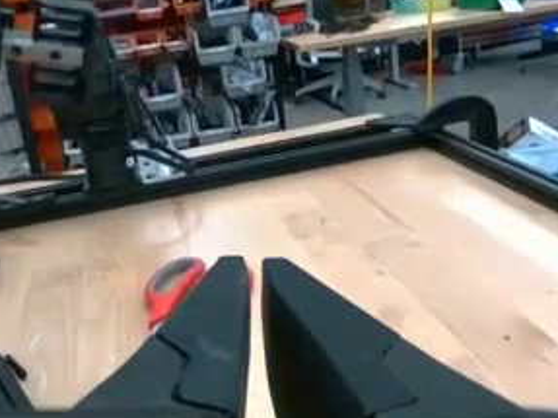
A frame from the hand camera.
- sensor-to-surface at (218, 162) distance: 2 feet.
- distant one of the surface at (10, 277), the surface at (156, 88): The surface at (156, 88).
- the surface at (197, 69) vs the surface at (418, 267) nearer: The surface at (418, 267).
- nearer item, the surface at (539, 111) vs the surface at (502, 16): The surface at (502, 16).
- the surface at (539, 111) to the surface at (197, 69) dist: 6 feet.
- estimated 3D distance, the surface at (218, 162) to the surface at (156, 88): 5 feet.
